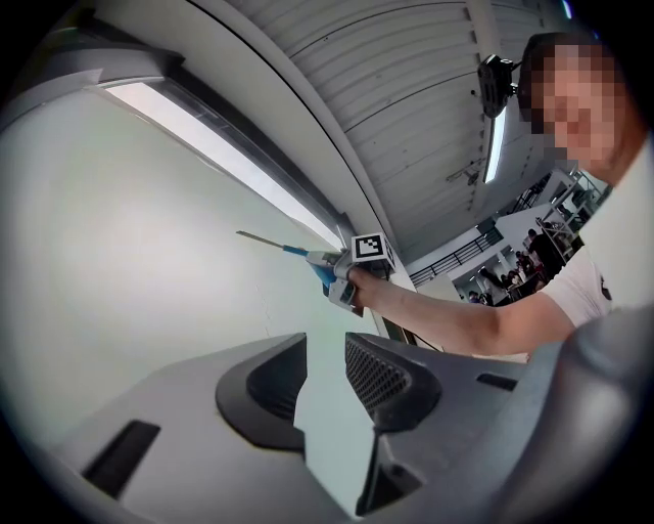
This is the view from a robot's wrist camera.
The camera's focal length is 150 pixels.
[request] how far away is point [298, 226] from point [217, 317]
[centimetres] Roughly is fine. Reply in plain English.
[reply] The actual distance between point [217, 317] and point [298, 226] is close to 53 centimetres.
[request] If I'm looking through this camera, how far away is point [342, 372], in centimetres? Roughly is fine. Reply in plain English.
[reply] The estimated depth of point [342, 372] from the camera is 42 centimetres.
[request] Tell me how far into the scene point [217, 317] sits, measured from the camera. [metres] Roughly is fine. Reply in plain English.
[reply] The camera is separated from point [217, 317] by 0.23 metres.
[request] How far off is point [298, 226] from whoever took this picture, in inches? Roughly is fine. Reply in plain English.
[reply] Point [298, 226] lies at roughly 27 inches from the camera.
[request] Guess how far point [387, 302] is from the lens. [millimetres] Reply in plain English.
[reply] In camera coordinates, point [387, 302] has a depth of 268 millimetres.
